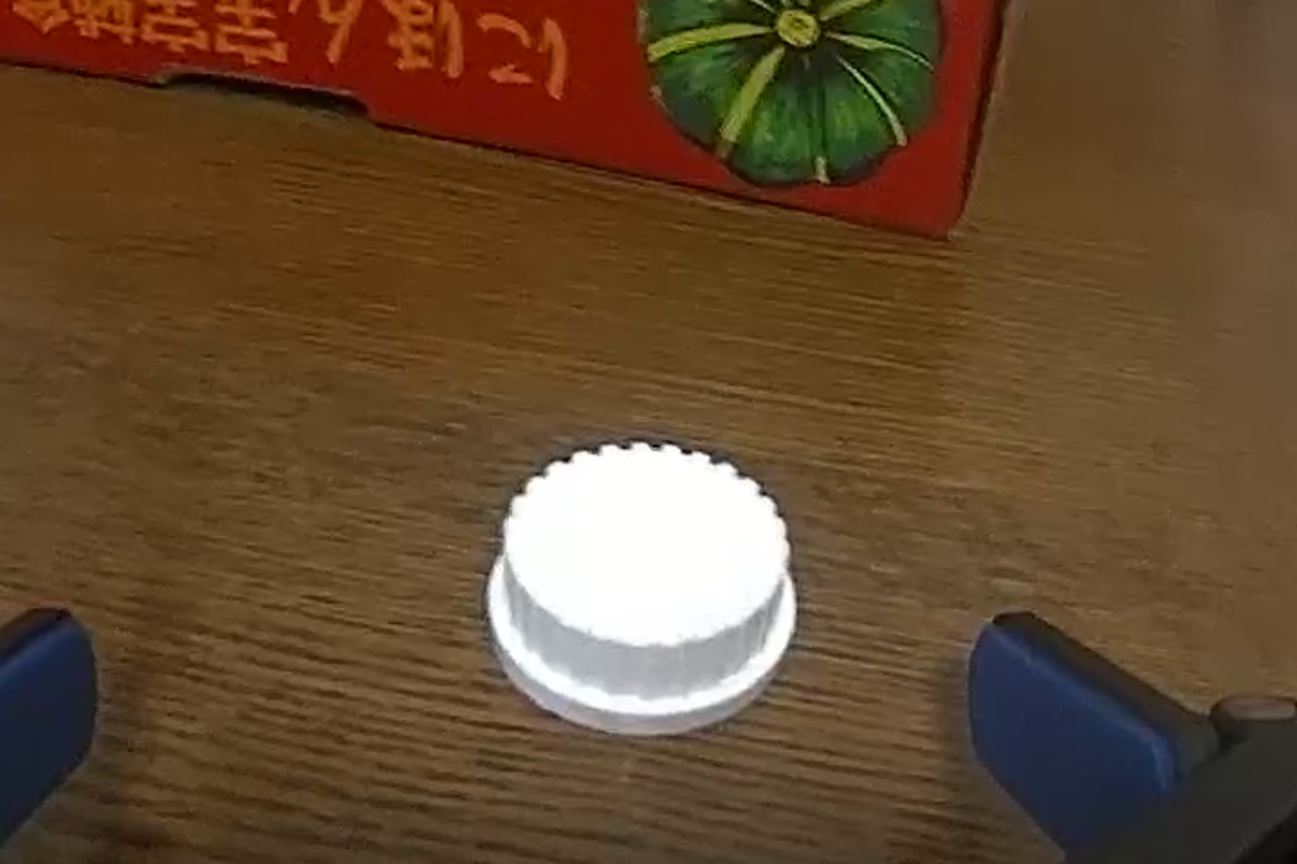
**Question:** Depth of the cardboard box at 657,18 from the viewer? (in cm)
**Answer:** Somewhere near 25.6 cm.

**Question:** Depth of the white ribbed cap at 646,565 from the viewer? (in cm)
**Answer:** Somewhere near 16.7 cm.

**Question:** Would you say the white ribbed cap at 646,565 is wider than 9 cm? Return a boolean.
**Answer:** false

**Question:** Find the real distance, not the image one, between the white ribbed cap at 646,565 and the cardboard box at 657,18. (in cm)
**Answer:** About 12.5 cm, straight-line.

